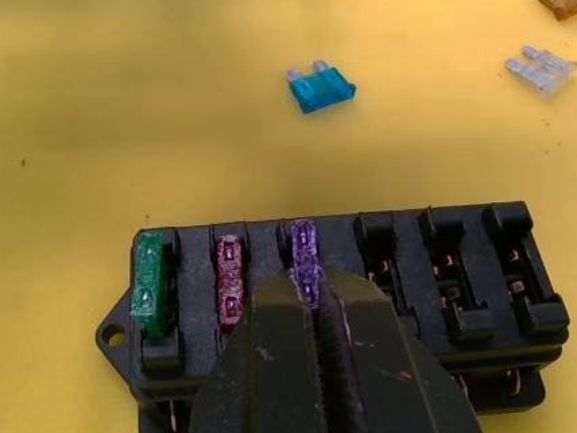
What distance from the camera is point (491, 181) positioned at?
163 millimetres

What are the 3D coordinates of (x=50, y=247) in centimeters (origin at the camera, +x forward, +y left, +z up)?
(13.4, 6.2, -0.8)

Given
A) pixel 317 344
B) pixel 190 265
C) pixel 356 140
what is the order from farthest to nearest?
pixel 356 140 → pixel 190 265 → pixel 317 344

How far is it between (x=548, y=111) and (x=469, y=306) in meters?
0.10

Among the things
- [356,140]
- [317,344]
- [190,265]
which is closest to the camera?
[317,344]

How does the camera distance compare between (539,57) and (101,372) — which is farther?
(539,57)

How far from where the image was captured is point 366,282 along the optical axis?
9.4 cm

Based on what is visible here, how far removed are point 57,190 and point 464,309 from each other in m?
0.11

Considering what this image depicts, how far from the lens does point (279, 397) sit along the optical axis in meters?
0.06

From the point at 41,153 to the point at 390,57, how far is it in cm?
11.8

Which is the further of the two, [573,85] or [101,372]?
[573,85]

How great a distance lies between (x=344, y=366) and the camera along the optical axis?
6.8 cm

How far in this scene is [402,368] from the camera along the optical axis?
0.219 feet

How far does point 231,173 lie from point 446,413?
10.4 centimetres

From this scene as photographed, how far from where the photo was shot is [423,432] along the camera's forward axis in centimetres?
6.0

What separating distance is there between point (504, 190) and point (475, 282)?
5.5 cm

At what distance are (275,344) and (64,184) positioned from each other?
3.93 inches

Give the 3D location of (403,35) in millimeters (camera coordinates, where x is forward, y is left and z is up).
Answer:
(190, -41, 64)

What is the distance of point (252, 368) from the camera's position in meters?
0.07

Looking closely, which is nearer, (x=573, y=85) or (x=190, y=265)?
(x=190, y=265)

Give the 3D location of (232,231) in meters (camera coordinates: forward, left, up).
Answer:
(0.119, 0.013, -0.003)

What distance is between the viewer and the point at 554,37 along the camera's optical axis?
198 mm

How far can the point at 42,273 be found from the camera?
5.13 inches
